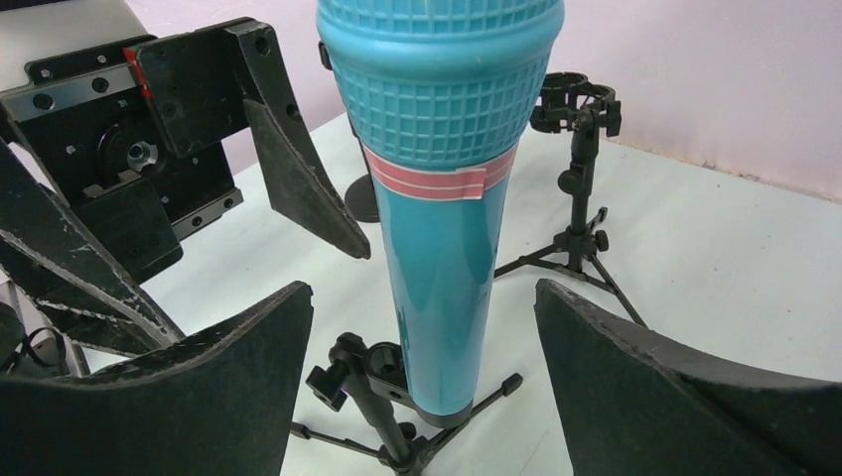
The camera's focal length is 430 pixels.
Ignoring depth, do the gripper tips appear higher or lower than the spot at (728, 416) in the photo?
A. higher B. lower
A. higher
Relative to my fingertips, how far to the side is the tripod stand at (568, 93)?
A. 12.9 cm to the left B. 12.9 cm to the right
B. 12.9 cm to the right
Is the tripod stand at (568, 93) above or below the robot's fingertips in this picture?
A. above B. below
A. above
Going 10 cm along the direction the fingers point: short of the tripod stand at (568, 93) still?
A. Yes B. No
A. Yes
